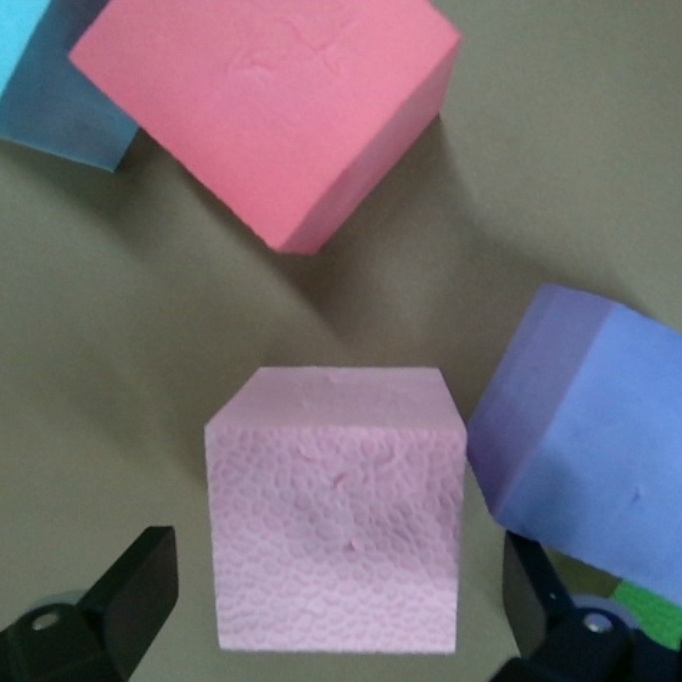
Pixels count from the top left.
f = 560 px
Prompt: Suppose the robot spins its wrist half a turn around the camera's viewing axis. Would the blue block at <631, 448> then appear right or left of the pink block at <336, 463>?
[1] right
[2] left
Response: [2]

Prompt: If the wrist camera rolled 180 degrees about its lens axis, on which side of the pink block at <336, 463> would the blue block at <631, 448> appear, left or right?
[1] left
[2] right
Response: [1]

